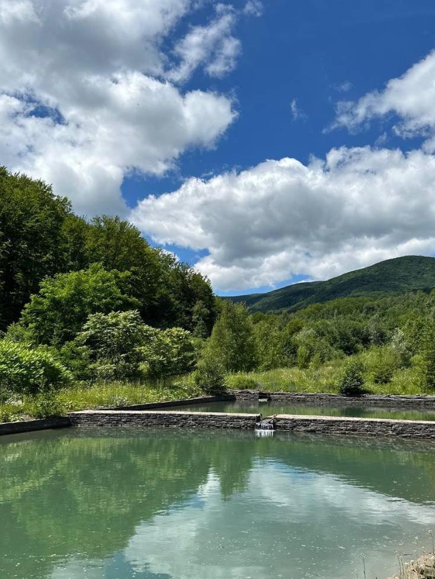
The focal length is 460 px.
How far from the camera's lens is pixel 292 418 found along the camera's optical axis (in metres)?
13.1

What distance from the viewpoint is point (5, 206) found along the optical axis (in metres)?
27.7

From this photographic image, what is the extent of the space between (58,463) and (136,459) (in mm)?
1556

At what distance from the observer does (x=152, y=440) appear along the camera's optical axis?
12.0 metres

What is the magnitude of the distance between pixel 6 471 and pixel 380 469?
7.11 meters

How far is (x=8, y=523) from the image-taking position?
576 centimetres

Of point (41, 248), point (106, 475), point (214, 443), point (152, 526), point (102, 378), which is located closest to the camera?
point (152, 526)

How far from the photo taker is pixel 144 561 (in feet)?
15.1

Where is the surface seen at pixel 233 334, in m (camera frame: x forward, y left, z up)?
(28.08, -0.98, -2.80)

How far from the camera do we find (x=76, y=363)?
18.4m

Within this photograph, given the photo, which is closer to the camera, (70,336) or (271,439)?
(271,439)

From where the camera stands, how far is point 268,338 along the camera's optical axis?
30.6m

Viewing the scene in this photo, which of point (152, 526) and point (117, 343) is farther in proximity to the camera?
point (117, 343)

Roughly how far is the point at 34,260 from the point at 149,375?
1264cm

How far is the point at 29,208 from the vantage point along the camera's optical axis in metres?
29.4

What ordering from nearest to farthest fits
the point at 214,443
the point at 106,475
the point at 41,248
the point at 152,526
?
the point at 152,526 → the point at 106,475 → the point at 214,443 → the point at 41,248

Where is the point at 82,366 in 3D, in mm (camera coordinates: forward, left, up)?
(18857, 5543, -3182)

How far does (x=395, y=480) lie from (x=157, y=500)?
13.8ft

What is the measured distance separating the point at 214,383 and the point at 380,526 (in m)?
16.4

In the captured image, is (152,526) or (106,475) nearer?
(152,526)

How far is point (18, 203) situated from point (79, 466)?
23.7 m

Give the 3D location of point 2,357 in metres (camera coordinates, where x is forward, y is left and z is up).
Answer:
(13.65, 6.35, -2.04)

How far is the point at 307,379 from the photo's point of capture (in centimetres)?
2555
